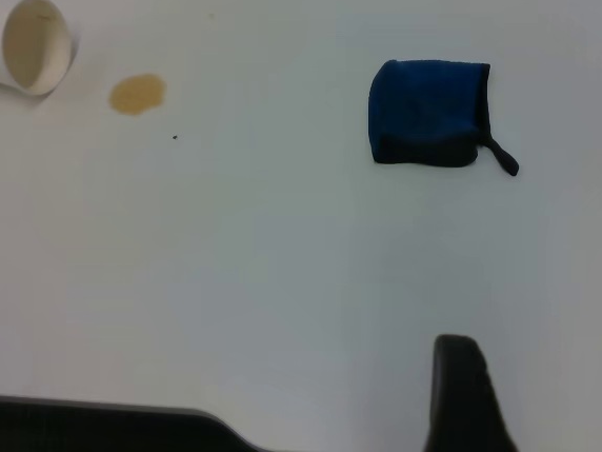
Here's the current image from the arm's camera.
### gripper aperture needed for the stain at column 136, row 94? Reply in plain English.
roughly 55 millimeters

